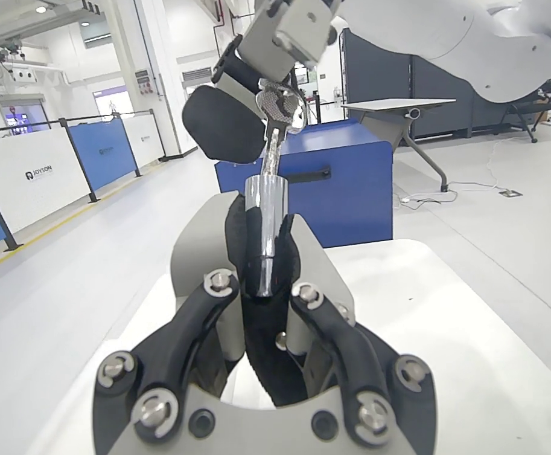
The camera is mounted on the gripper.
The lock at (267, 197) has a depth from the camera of 0.12 m.
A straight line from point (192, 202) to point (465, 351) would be 3.18 m long.
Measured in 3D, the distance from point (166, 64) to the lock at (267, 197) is 6.12 m.
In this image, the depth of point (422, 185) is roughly 2.66 m.
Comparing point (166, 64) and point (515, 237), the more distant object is point (166, 64).
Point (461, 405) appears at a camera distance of 0.31 m.
